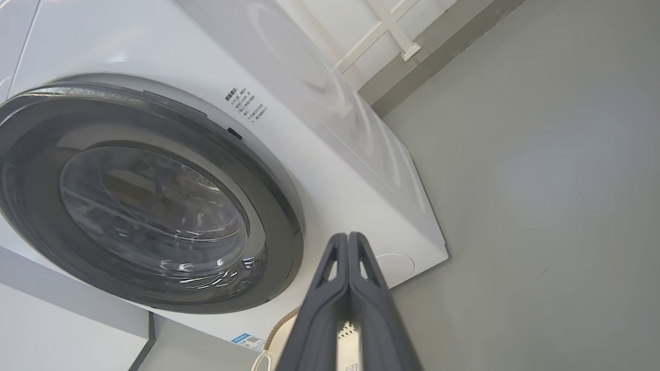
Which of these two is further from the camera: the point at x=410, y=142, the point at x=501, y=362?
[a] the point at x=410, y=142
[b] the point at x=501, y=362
a
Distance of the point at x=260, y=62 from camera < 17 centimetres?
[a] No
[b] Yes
a
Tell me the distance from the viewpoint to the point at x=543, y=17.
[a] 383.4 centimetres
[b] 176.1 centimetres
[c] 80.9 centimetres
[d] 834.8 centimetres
c
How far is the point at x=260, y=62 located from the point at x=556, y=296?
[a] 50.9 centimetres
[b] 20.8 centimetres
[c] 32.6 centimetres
a
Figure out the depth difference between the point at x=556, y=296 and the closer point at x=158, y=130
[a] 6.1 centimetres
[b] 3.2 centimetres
a
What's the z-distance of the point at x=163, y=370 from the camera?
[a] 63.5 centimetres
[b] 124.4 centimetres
b
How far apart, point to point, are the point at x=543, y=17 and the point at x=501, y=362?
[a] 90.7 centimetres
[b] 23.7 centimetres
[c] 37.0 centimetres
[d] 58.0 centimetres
a
